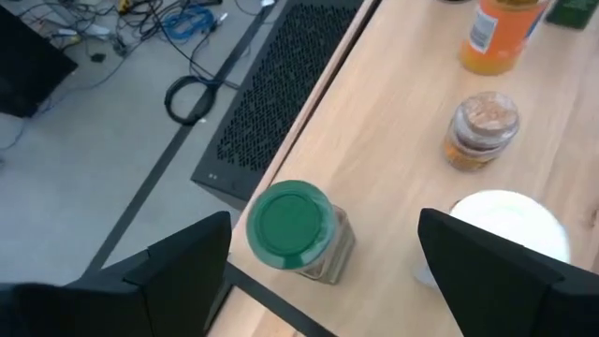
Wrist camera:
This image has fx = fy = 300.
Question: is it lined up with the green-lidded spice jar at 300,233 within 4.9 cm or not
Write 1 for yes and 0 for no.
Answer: 1

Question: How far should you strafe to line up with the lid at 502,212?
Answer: 74 mm to the right

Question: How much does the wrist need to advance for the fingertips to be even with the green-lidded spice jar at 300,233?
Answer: 28 mm

